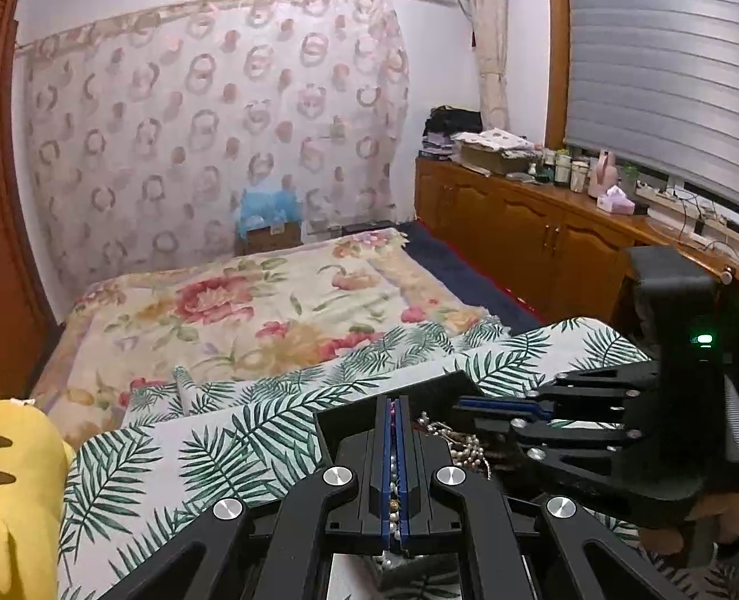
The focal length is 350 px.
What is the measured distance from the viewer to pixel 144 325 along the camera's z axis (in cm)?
92.3

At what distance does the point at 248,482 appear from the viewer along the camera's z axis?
24.5 cm

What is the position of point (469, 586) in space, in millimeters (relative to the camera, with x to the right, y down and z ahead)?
(18, 55, 49)

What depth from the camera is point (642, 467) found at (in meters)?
0.102

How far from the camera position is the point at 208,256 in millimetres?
1922

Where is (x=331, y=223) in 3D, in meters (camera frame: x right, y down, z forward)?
(-0.240, -0.472, 2.147)

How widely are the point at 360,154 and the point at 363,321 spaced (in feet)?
4.683

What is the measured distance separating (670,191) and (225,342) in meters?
1.912

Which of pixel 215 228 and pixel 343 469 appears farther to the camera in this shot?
pixel 215 228

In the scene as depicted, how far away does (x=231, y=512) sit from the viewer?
0.205ft

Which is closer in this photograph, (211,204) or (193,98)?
(193,98)

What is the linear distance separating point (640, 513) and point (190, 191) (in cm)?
209.1

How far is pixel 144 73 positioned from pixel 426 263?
1778 mm

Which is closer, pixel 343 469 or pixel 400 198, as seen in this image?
pixel 343 469

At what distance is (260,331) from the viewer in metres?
0.907

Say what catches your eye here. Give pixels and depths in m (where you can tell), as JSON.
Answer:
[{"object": "chain", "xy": [451, 436]}, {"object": "box", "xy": [434, 388], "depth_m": 0.272}]

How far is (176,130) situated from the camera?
153.0 centimetres

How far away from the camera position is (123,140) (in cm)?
140.3
